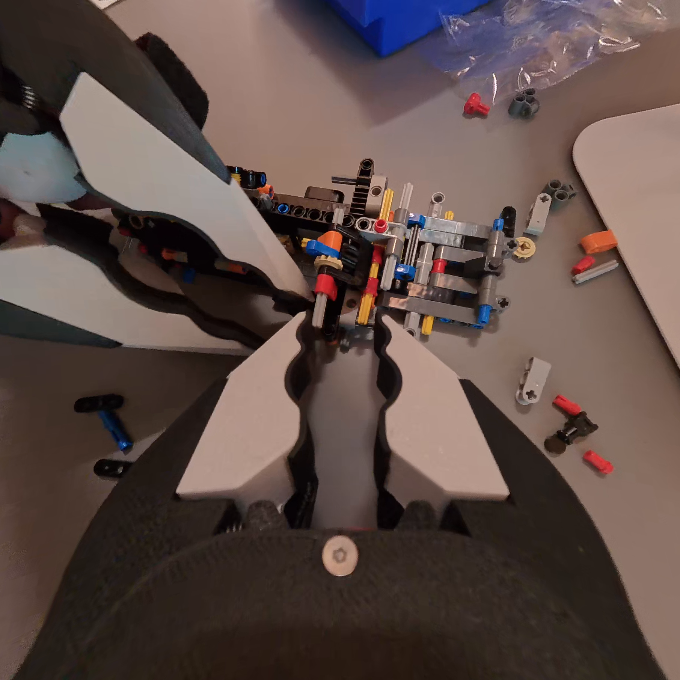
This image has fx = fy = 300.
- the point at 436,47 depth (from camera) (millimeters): 220
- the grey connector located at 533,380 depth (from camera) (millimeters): 139
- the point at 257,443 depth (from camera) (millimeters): 72
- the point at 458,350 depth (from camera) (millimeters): 154
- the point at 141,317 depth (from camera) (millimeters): 114
